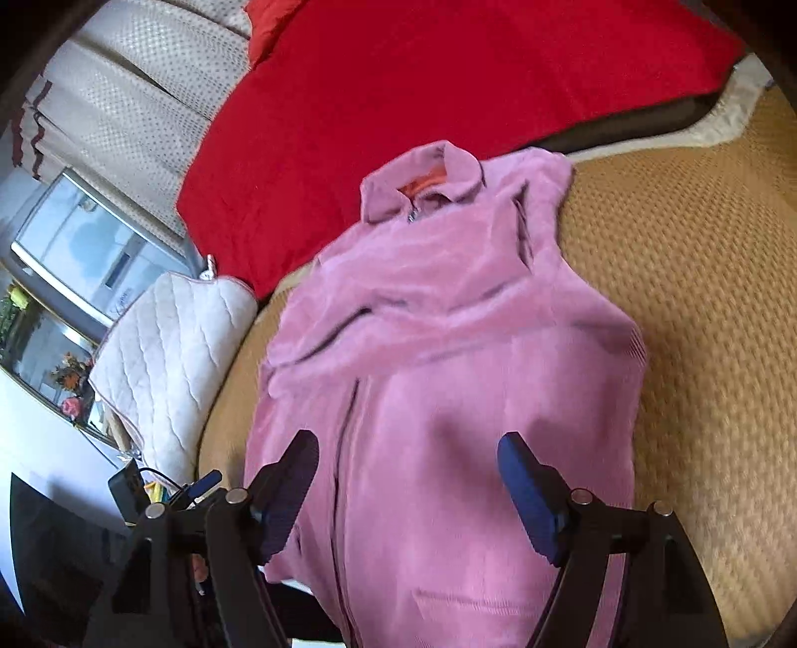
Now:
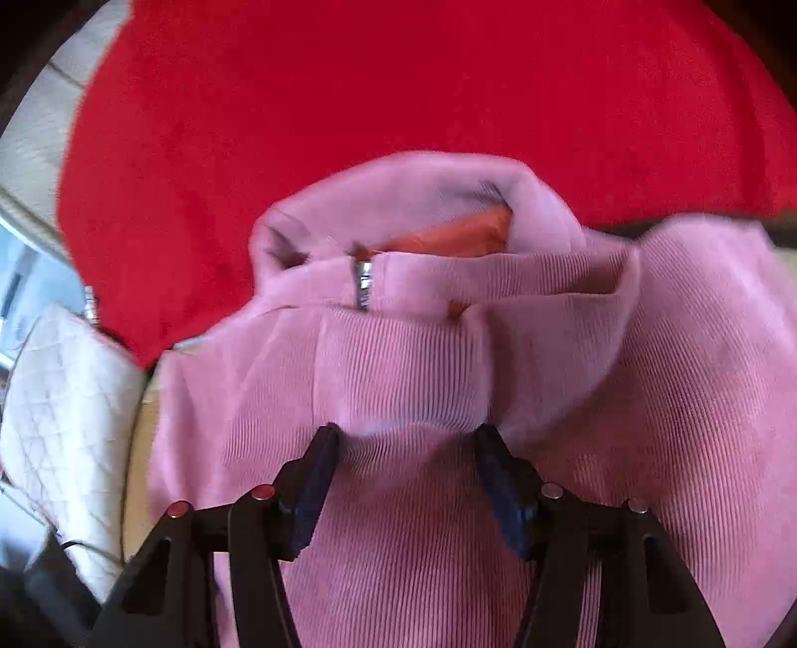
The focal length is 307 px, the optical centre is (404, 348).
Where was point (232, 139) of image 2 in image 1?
[341, 148]
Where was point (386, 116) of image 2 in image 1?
[410, 135]
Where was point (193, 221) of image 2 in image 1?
[317, 190]
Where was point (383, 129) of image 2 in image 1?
[409, 140]
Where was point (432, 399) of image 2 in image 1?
[416, 202]
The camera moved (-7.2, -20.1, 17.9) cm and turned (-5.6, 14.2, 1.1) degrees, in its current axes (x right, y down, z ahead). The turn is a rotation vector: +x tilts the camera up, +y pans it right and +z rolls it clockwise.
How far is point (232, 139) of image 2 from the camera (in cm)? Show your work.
Match in image 1: (341, 148)
Lens distortion: too large to triangulate
Depth ≈ 17.0 cm
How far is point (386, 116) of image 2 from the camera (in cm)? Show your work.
Match in image 1: (410, 135)
Lens distortion: too large to triangulate
Depth ≈ 13.9 cm
